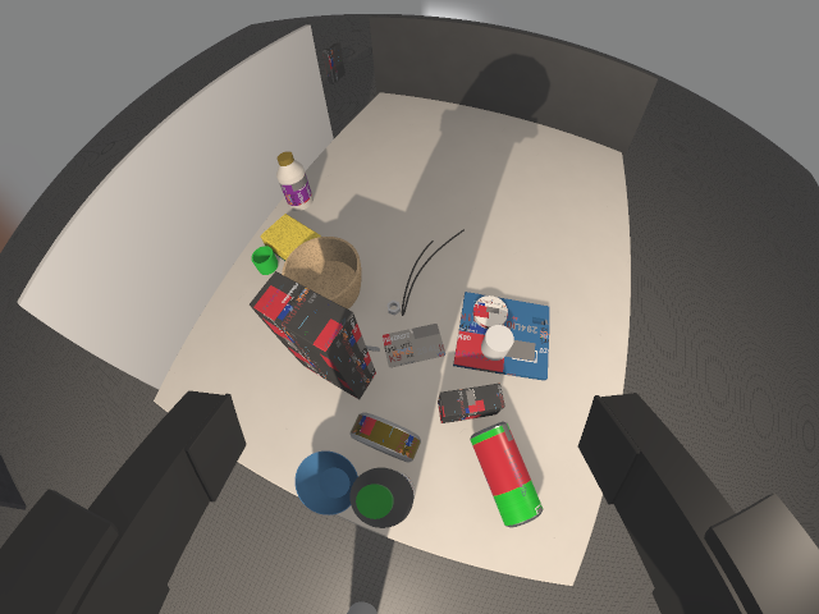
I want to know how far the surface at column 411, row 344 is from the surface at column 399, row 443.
~6.8 in
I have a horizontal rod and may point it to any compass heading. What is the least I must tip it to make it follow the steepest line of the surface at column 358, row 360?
~90 degrees
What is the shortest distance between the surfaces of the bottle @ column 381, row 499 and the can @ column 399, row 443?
~0.6 in
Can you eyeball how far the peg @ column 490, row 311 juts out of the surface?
~0.3 in
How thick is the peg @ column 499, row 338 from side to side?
~1.6 in
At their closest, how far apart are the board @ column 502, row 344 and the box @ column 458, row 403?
~1.2 in
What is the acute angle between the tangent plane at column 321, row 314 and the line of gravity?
~90 degrees
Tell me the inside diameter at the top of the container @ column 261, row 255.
~1.4 in
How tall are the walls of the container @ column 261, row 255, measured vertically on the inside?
~1.2 in
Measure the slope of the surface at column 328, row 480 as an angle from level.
~1 degree
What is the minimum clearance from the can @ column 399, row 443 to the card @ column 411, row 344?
~3.3 in
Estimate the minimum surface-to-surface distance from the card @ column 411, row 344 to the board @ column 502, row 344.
~0.5 in
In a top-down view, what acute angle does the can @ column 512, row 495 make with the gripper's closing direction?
~70 degrees
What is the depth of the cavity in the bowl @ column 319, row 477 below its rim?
~1.7 in
